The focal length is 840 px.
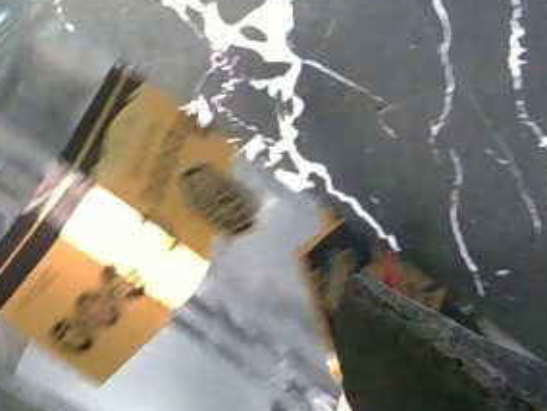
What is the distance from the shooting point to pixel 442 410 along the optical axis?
109mm

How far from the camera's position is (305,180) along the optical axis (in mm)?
273

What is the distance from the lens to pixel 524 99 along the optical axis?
0.301 m

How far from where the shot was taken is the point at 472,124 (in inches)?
11.59

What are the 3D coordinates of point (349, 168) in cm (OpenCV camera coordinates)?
(2.3, -1.2, 27.9)

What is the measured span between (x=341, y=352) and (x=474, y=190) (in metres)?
0.164

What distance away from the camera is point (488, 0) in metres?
0.287

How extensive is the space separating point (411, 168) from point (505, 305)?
0.065 metres

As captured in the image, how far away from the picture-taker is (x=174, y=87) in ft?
0.814

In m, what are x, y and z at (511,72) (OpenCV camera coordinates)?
(0.077, -0.044, 0.297)

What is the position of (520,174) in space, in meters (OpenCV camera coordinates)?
(0.082, -0.011, 0.307)

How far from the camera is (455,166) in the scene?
0.296m

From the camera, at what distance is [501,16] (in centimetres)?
29.0

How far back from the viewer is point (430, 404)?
11.2cm

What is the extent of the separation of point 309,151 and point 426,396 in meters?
0.164
